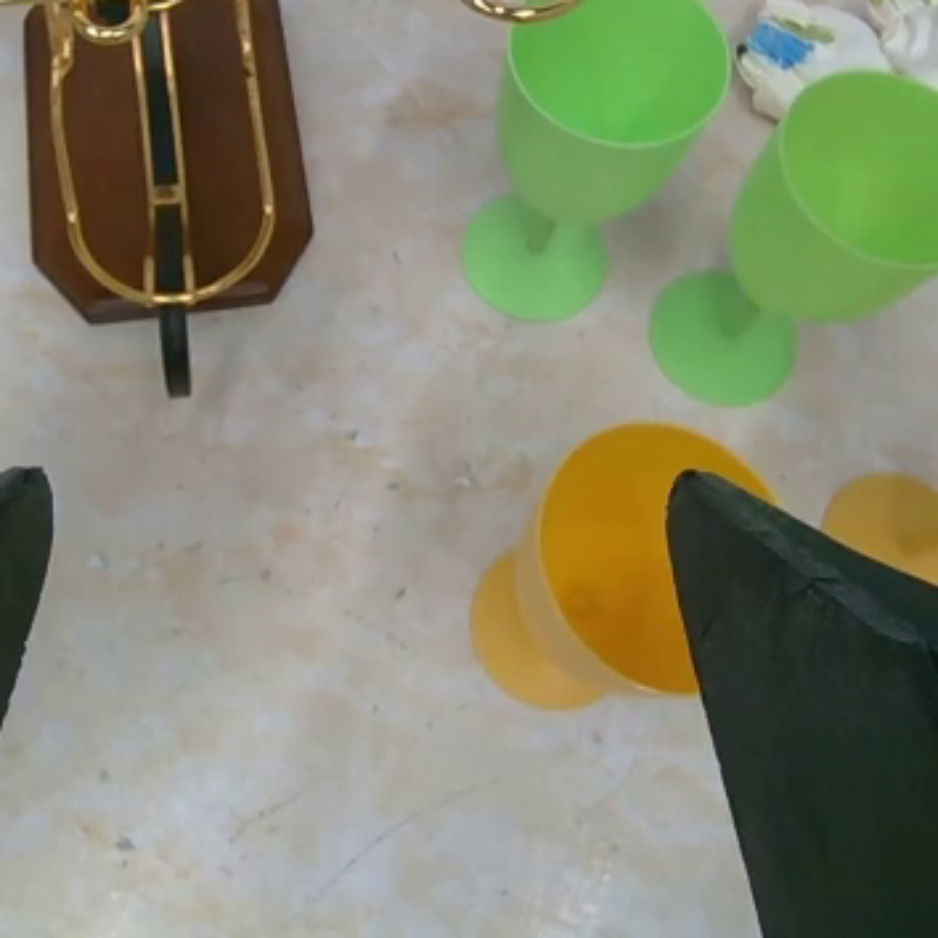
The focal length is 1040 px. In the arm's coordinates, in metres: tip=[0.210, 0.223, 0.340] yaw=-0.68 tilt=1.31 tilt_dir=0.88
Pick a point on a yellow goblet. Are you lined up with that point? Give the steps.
Yellow goblet: at (639, 549)
Spot straight below the gripper: (329, 727)
Gap right in the picture ≈ 0.098 m
Gap up in the picture ≈ 0.042 m
Picture right, in the arm's axes = (cos(yaw), sin(yaw)) = (cos(-0.68), sin(-0.68)) = (0.778, -0.629)
Picture up, in the arm's axes = (-sin(yaw), cos(yaw)) = (0.629, 0.778)
Move = gap right × picture right + gap up × picture up = 0.098 × (0.778, -0.629) + 0.042 × (0.629, 0.778) = (0.103, -0.029) m
Goal = tip + move = (0.210, 0.223) + (0.103, -0.029) = (0.313, 0.194) m
Distance to move = √(0.103² + (-0.029)²) = 0.107 m
Lined up (within 0.02 m)? 0.107 ≥ 0.02, so no
